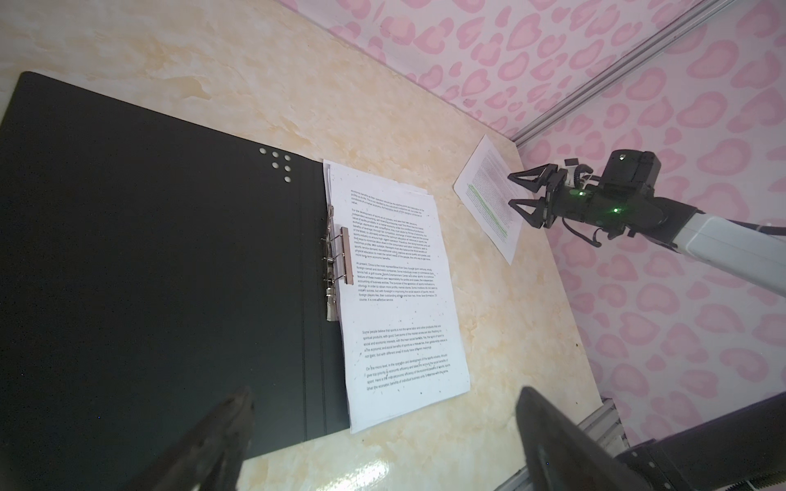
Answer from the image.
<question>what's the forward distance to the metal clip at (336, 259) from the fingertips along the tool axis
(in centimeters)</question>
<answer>Roughly 22.8 centimeters.</answer>
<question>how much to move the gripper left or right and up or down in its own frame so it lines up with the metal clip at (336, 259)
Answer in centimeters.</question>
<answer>You'd move 5.3 centimeters left and 7.5 centimeters down.</answer>
